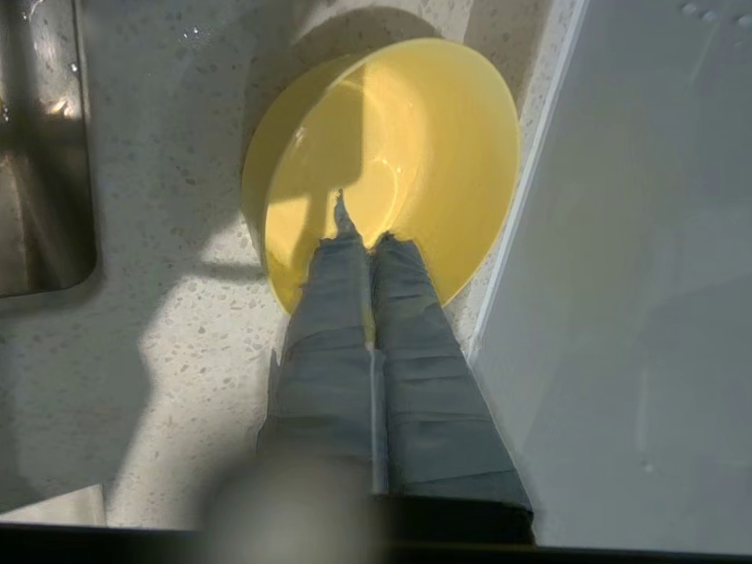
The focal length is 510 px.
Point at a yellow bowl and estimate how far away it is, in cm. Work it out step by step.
Pixel: (392, 128)
Endpoints: (243, 181), (517, 167)
Size in the image = sqrt((517 - 243)^2 + (181 - 167)^2) = 274 px
Actual size ≈ 11.7 cm
Distance = focal length * actual size / size in the image = 510 * 11.7 / 274 = 21.8 cm
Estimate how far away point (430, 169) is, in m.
0.240
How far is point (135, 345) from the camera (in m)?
0.223
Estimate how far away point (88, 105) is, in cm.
17.2
